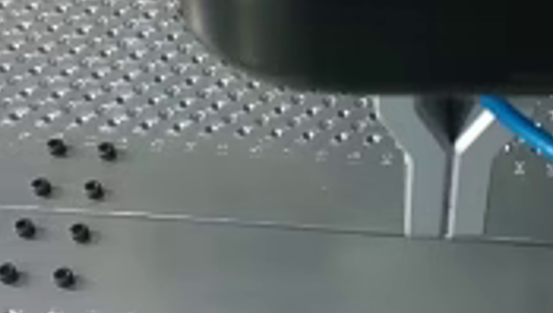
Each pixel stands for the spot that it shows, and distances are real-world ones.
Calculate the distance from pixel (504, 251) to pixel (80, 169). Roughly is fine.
25 cm.

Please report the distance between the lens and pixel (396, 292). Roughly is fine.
51 cm.

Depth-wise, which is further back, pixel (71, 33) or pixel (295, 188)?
Pixel (71, 33).

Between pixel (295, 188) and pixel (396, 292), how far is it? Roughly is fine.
9 cm.

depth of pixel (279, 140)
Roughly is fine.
59 cm.

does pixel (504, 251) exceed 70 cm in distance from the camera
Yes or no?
No.

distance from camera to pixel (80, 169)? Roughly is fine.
58 cm.

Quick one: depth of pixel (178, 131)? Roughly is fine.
60 cm.

